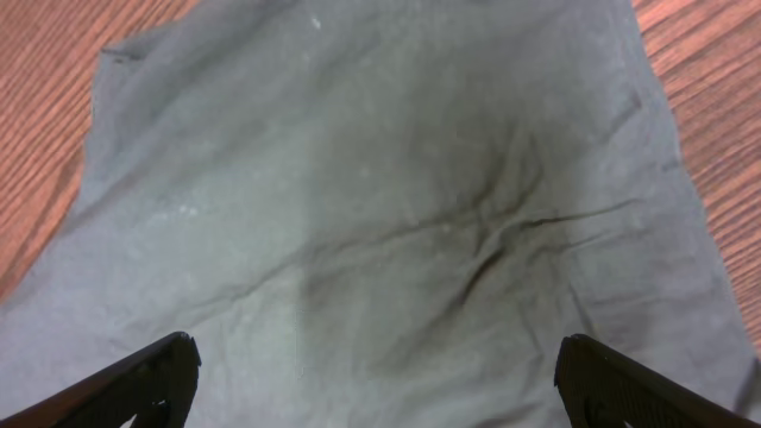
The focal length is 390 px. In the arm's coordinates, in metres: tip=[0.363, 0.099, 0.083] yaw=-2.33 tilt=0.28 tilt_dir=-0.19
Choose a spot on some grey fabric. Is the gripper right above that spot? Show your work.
Grey fabric: at (389, 202)
Where the gripper would land: (407, 249)
Gap right in the image ≈ -0.010 m
Gap up in the image ≈ 0.022 m
Image right, in the arm's axes = (cos(yaw), sin(yaw)) = (cos(-2.33), sin(-2.33)) = (-0.688, -0.725)
Image up, in the arm's axes = (-sin(yaw), cos(yaw)) = (0.725, -0.688)
Move = gap right × image right + gap up × image up = -0.010 × (-0.688, -0.725) + 0.022 × (0.725, -0.688) = (0.023, -0.008) m
New position = tip + move = (0.363, 0.099) + (0.023, -0.008) = (0.386, 0.091) m
Distance to move = √(0.023² + (-0.008)²) = 0.024 m
Lined up (within 0.02 m)? 0.024 ≥ 0.02, so no
